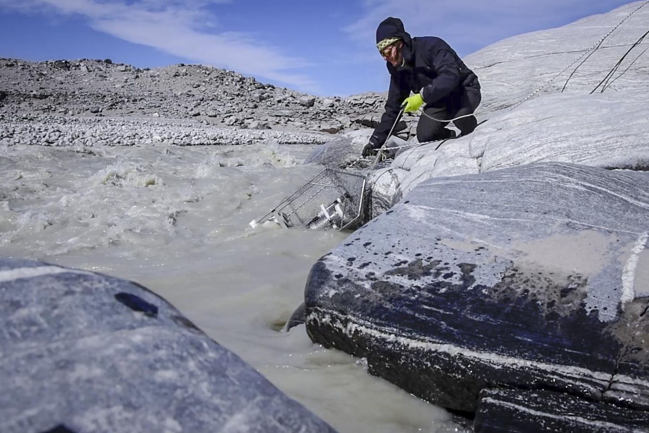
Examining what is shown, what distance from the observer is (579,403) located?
1.62m

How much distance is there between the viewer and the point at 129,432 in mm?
860

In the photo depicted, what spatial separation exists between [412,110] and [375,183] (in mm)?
1275

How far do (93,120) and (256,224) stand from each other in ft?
32.5

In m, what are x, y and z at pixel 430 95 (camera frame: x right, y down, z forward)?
(1.09, -1.24, 5.25)

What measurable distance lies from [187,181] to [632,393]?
5.49 metres

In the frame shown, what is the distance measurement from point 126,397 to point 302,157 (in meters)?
8.02

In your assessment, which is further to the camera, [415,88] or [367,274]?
[415,88]

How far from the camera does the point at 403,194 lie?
164 inches

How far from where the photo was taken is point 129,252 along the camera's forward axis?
402 cm

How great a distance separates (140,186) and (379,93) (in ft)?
51.7

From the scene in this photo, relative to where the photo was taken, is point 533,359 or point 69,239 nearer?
point 533,359

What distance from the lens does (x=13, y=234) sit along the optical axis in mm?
4406

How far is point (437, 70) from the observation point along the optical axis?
211 inches

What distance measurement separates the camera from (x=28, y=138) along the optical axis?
8383 millimetres

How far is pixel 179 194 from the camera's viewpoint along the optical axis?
5730mm

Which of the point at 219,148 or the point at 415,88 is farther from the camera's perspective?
the point at 219,148

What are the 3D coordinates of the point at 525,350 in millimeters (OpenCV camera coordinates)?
(685, 455, 1743)

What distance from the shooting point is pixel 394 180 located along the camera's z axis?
455cm

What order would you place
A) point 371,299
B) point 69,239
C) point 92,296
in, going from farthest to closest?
point 69,239 → point 371,299 → point 92,296

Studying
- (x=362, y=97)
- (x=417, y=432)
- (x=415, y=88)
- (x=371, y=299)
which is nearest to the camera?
(x=417, y=432)

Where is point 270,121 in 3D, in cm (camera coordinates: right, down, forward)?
(-158, -280, 1509)

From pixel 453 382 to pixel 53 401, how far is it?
52.5 inches
